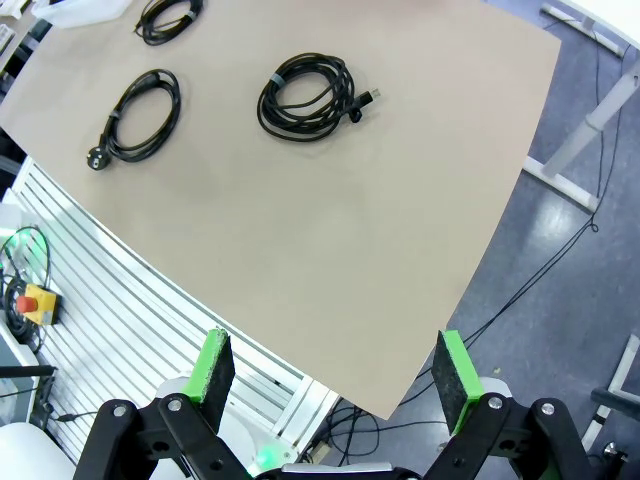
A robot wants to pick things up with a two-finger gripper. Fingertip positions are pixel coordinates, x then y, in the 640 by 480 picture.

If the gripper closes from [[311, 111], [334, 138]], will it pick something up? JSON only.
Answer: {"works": true}

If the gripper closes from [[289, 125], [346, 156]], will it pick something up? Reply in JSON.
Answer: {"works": false, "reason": "finger_hits_object"}

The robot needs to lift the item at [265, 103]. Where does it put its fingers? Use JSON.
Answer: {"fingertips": [[309, 106], [361, 80]]}

